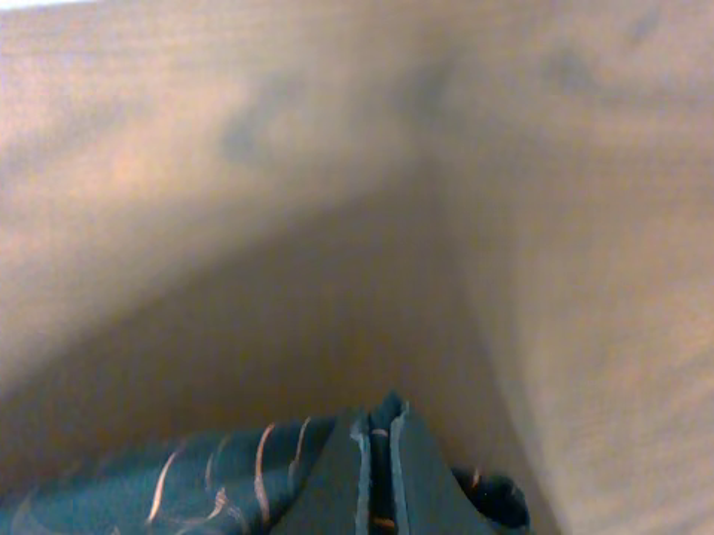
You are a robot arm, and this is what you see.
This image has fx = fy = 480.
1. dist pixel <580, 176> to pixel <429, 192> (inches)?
3.0 in
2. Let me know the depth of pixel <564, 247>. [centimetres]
23.2 cm
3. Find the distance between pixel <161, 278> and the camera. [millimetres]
236 mm
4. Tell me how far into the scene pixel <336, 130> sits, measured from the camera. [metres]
0.238 m
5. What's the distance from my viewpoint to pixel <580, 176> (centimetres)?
23.4 cm
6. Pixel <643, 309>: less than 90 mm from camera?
No
